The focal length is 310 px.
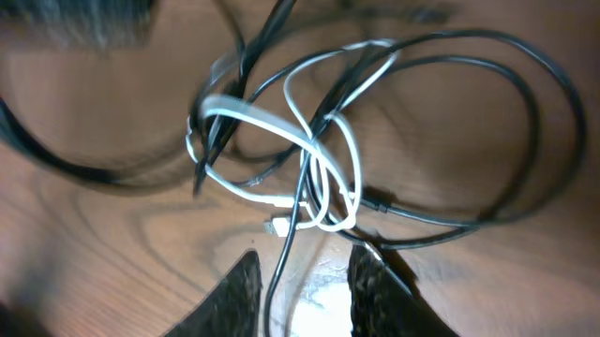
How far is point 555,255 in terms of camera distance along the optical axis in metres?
0.168

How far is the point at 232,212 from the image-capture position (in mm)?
261

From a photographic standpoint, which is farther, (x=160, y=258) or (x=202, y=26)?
(x=202, y=26)

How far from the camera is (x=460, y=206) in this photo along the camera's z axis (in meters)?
0.191

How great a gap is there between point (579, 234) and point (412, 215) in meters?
0.087

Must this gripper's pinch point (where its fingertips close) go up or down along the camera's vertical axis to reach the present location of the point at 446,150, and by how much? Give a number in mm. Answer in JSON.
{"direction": "up", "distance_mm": 46}

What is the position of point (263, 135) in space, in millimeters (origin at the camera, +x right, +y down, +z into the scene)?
(-28, -27, 260)

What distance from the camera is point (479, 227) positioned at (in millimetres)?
185

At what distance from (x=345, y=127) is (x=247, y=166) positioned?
0.090 meters

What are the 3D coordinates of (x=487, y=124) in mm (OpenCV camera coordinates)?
(120, -27, 192)

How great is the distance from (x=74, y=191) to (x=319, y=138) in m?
0.310

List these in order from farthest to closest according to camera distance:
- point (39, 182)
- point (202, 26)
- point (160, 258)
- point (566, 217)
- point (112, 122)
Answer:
1. point (39, 182)
2. point (112, 122)
3. point (202, 26)
4. point (160, 258)
5. point (566, 217)

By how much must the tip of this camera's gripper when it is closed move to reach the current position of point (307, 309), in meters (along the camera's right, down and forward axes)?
(0.008, 0.069, 0.126)

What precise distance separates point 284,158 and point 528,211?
165 mm

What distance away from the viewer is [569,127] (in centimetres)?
17.4

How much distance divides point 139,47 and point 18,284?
12.97 inches

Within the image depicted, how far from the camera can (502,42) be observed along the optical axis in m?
0.194

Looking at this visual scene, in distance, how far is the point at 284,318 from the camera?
0.744 feet

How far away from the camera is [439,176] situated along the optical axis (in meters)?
0.199

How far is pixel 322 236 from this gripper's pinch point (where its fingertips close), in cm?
13.2

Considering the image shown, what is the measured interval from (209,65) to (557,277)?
1.018 ft

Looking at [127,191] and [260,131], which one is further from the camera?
[127,191]

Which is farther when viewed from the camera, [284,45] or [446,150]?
[284,45]

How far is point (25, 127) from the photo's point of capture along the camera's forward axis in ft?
1.393

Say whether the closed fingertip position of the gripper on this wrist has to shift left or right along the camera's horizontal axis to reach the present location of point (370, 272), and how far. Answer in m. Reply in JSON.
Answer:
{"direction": "right", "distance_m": 0.019}

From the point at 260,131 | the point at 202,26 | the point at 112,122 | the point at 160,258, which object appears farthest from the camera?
the point at 112,122

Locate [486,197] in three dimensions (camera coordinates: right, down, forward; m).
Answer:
(0.116, 0.018, 0.186)
